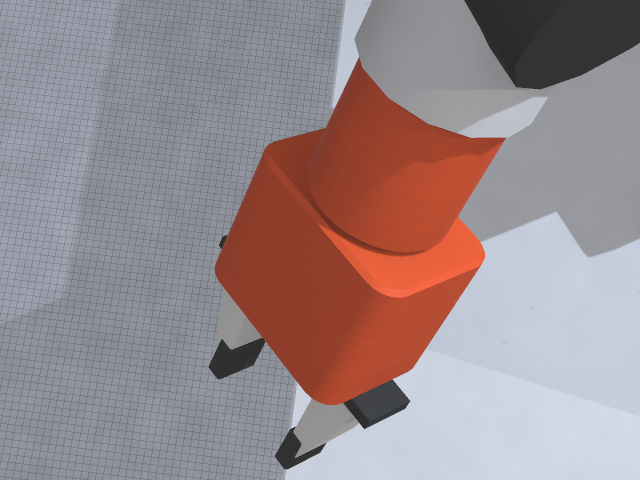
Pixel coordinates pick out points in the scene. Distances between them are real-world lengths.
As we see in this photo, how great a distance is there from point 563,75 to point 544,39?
0.041m

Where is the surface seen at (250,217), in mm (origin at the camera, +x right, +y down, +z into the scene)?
(-24, -8, 410)

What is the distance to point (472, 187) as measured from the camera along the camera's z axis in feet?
1.224

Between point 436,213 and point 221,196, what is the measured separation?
138.8 cm

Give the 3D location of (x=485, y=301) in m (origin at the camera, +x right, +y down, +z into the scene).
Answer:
(0.119, 0.044, 0.844)

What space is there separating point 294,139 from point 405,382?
1.467ft

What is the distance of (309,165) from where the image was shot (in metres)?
0.392

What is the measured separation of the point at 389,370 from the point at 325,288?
0.164 ft

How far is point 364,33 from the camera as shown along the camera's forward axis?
34.9cm

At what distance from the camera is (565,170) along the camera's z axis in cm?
87.2

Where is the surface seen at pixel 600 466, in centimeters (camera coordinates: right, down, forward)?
(19.4, 15.7, 81.2)

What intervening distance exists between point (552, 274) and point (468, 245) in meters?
0.465

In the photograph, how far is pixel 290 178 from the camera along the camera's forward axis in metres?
0.393

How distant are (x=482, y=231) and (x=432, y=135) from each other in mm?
520

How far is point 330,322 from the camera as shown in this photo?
15.45 inches

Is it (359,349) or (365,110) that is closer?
(365,110)

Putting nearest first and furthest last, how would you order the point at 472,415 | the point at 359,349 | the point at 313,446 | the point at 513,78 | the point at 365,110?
1. the point at 513,78
2. the point at 365,110
3. the point at 359,349
4. the point at 313,446
5. the point at 472,415

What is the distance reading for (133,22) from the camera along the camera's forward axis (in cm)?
182.5

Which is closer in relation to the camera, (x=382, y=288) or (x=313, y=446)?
(x=382, y=288)

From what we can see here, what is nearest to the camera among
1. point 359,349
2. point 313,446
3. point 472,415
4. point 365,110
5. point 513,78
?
point 513,78

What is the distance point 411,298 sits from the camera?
1.246 ft

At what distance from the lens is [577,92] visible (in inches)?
35.03

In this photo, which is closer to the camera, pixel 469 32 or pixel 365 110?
pixel 469 32
